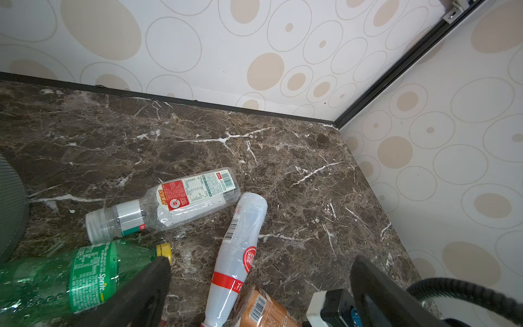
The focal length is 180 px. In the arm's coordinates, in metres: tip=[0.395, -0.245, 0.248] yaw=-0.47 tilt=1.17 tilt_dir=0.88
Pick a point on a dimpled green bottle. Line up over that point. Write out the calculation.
Dimpled green bottle: at (56, 280)
Going straight down, the gripper lands at: (184, 296)
Gap right in the picture ≈ -0.131 m
Gap up in the picture ≈ 0.005 m
Picture right, in the arm's axes = (cos(yaw), sin(yaw)) = (cos(-0.47), sin(-0.47)) = (0.892, -0.453)
Picture up, in the arm's axes = (-sin(yaw), cos(yaw)) = (0.453, 0.892)
Move = gap right × picture right + gap up × picture up = -0.131 × (0.892, -0.453) + 0.005 × (0.453, 0.892) = (-0.115, 0.064) m
New position = tip + move = (0.395, -0.245) + (-0.115, 0.064) = (0.280, -0.181) m
Distance to move = √((-0.115)² + 0.064²) = 0.132 m
Lined up to begin with (within 0.02 m)? 0.132 ≥ 0.02, so no
